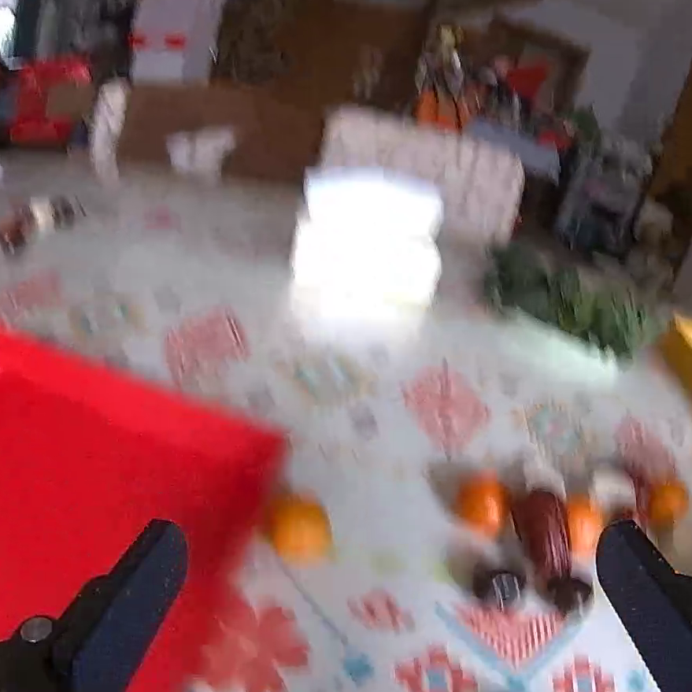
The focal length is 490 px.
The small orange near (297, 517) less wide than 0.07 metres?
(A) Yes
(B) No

A

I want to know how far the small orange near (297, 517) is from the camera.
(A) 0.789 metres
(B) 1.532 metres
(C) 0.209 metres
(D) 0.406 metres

C

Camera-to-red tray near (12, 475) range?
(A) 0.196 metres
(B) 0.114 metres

A

